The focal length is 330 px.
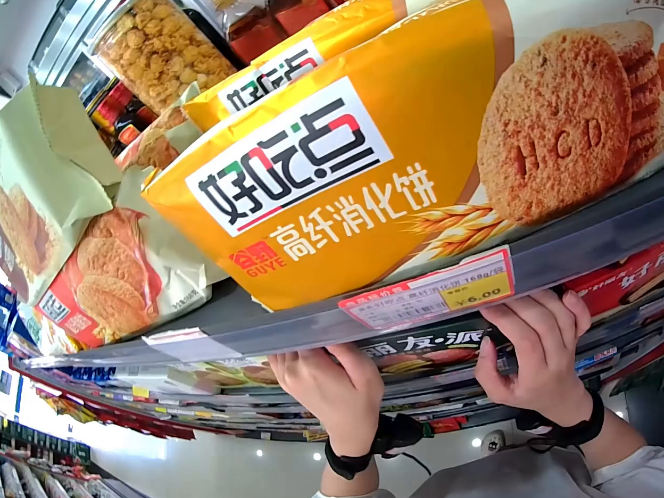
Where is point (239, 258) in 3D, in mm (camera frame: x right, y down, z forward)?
(-35, 4, 123)

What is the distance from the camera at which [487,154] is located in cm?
8.7

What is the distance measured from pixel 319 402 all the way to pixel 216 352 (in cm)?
8.8

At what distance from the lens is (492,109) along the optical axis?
77mm

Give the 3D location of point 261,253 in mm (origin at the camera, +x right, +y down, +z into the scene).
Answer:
(-26, 2, 120)

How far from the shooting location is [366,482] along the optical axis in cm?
32.2

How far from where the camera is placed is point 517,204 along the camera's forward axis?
0.10 metres

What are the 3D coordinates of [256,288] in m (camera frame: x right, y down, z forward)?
(-0.033, 0.017, 0.140)

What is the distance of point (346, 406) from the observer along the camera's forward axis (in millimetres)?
232

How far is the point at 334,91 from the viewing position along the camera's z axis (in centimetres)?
7.8

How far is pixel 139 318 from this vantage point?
211mm

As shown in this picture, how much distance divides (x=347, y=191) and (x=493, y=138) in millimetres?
47

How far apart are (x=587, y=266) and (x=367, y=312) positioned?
0.336ft

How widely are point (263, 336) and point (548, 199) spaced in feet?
0.51

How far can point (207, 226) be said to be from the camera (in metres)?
0.11

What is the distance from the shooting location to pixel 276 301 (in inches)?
5.66

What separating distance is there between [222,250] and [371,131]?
7.2 cm
